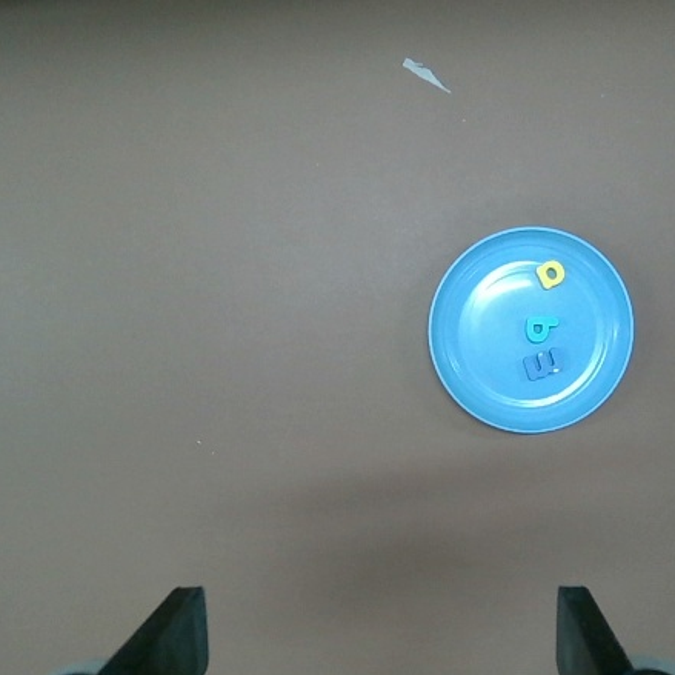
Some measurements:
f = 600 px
- More than 0.1 meters wide: is that true of the blue plate at (528, 352)?
- yep
- At what distance from the camera does the blue plate at (528, 352) appear?
- About 0.585 meters.
